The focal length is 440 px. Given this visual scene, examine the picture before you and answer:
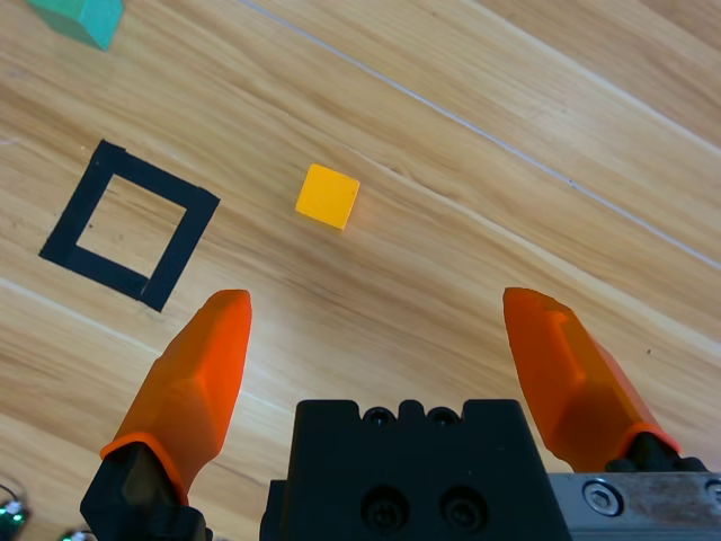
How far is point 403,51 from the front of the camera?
37.6cm

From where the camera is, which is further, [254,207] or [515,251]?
[515,251]

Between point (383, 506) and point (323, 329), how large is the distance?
0.981ft

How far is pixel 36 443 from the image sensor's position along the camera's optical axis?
336 mm

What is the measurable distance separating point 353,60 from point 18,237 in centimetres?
30.1

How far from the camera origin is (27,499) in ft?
1.097

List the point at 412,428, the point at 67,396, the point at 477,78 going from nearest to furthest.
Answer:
the point at 412,428 → the point at 67,396 → the point at 477,78

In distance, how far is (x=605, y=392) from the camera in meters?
0.098

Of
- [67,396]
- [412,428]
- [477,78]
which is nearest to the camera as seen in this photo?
[412,428]

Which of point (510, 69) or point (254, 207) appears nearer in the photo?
point (254, 207)

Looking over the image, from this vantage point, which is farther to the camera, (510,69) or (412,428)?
(510,69)

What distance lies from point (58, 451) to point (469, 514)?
381 millimetres

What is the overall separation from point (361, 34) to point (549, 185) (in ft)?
0.686

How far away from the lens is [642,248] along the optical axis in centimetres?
40.2

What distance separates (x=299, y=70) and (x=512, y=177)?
0.203 meters

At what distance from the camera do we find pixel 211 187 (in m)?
0.355

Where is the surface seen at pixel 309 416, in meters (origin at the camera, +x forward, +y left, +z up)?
(0.080, 0.009, -0.025)

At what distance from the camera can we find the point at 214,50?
35.7 cm

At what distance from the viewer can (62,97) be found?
34.1 centimetres

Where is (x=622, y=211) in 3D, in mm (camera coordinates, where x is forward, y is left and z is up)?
(400, -240, 63)

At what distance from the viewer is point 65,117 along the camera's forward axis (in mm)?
342

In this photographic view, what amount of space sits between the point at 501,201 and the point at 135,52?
0.325m

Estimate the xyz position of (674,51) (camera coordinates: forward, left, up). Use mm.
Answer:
(408, -293, 213)
